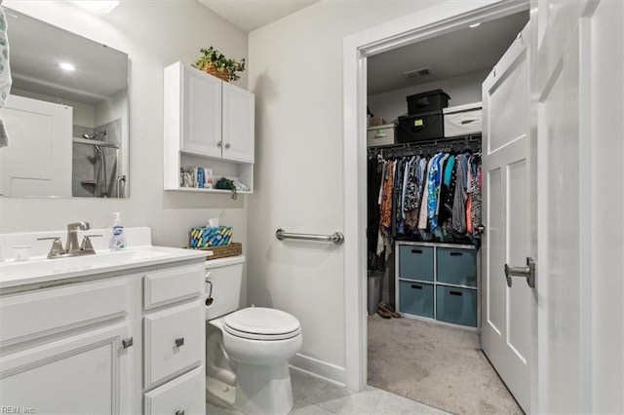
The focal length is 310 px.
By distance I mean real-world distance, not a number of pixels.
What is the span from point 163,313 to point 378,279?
8.17ft

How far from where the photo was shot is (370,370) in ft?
6.76

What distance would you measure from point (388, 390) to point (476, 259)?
5.07ft

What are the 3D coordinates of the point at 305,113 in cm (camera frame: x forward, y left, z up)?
(208, 4, 64)

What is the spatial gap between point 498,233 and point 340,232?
0.97 metres

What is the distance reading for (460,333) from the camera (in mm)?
2715

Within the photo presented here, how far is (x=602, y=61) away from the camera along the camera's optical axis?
350mm

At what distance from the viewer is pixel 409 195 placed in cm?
301

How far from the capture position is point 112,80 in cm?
162

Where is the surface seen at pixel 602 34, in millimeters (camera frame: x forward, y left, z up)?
(351, -333, 199)

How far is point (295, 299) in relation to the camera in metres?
2.14

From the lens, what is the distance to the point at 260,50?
233cm

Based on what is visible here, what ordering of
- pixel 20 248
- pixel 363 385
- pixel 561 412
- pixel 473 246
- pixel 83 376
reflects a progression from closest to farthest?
1. pixel 561 412
2. pixel 83 376
3. pixel 20 248
4. pixel 363 385
5. pixel 473 246

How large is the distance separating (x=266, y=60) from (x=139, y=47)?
0.87 m

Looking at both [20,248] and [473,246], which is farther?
[473,246]

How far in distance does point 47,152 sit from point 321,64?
157cm

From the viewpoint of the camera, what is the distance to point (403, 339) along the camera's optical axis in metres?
2.59

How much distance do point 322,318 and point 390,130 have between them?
2.19m

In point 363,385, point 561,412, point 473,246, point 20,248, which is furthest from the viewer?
point 473,246

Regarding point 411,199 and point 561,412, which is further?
point 411,199

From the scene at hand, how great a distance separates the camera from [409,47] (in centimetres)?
271

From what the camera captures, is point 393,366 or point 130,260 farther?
point 393,366

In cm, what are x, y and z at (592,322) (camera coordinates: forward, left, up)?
(37, -34, -14)
